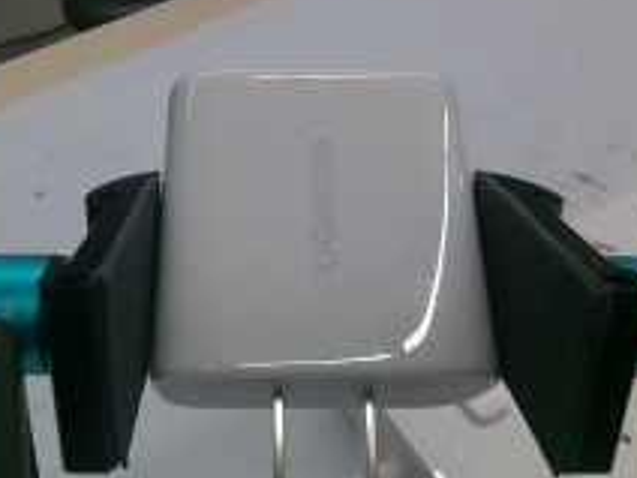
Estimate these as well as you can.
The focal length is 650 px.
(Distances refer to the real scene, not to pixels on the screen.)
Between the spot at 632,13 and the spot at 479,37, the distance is eleven centimetres.
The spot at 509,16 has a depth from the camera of forty-four centimetres.
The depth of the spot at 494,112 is thirty-six centimetres.
